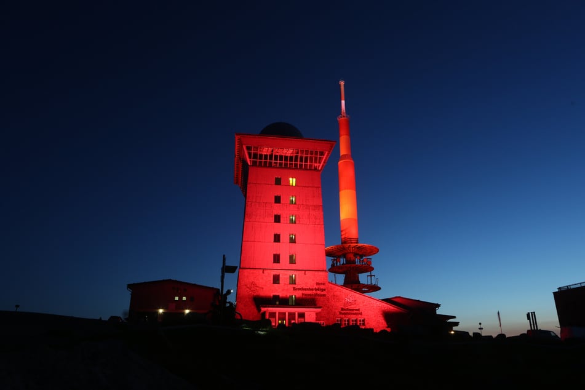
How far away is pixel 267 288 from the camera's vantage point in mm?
55531

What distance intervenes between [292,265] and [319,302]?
6.36 meters

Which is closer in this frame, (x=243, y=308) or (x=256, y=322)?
(x=256, y=322)

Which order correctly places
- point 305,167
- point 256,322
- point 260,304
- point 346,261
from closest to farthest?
1. point 256,322
2. point 260,304
3. point 305,167
4. point 346,261

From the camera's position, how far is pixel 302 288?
185 feet

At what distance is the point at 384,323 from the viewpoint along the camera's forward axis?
56969 mm

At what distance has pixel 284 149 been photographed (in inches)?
2483

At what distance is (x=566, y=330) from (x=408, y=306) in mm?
22391

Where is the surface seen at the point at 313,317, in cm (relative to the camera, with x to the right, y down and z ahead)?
(281, 1650, 5441)

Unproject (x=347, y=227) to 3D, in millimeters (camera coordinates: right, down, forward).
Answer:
(10106, 6075, 74688)

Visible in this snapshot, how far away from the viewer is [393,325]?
56969 mm

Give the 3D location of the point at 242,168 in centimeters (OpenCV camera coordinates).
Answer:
(-881, -457, 7069)

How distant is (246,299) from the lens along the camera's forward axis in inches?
2149

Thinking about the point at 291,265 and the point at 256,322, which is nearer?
the point at 256,322

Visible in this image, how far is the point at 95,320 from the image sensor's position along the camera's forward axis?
2075cm

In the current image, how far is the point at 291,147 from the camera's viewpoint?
63.1 metres

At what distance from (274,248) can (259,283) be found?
5.44 metres

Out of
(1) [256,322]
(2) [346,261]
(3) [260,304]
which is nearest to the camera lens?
(1) [256,322]

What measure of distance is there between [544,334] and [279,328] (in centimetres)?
2737

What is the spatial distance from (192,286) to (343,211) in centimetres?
3014

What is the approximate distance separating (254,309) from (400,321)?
20.8 metres

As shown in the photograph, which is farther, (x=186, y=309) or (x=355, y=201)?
(x=355, y=201)

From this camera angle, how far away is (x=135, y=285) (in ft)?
204
